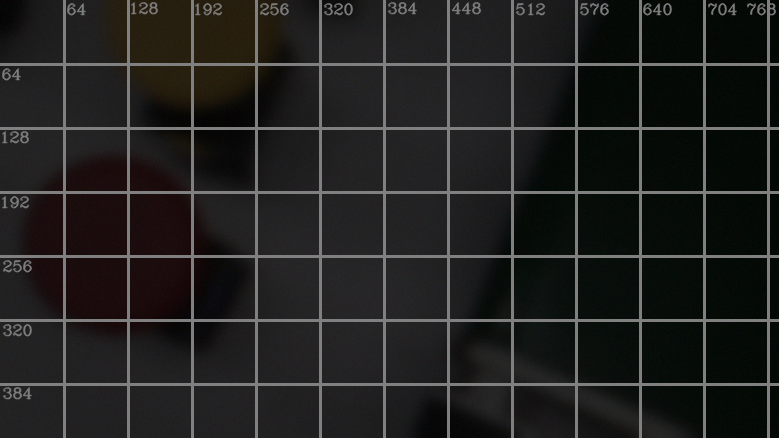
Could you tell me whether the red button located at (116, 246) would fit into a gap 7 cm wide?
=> yes
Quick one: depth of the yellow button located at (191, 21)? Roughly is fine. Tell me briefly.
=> 21 cm or so.
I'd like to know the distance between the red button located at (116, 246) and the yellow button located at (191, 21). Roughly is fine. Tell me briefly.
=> Looks like 5 cm.
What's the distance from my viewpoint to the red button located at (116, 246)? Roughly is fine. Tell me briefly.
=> Around 21 cm.
